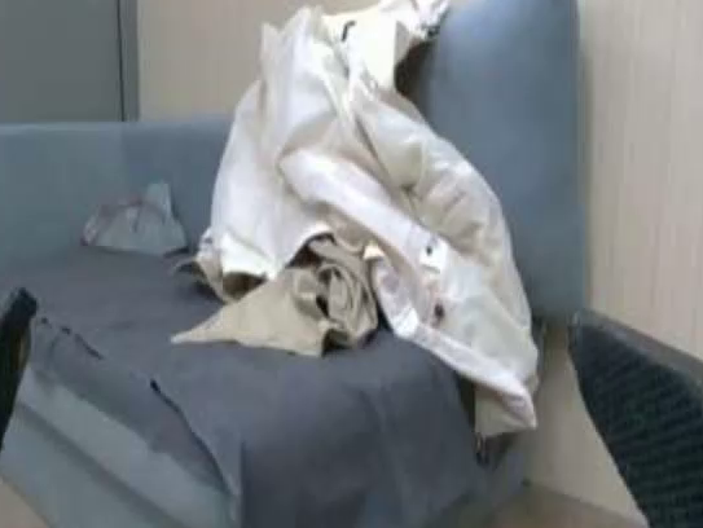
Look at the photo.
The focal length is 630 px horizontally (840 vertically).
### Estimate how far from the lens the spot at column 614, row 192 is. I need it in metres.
1.133 m.

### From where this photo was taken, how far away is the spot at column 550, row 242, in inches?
43.3 in.

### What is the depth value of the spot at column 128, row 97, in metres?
1.952 m.

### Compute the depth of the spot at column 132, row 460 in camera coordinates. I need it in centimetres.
75.7 cm.

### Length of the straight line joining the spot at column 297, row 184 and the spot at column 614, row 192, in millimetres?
527 mm.

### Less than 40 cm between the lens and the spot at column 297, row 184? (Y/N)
N.

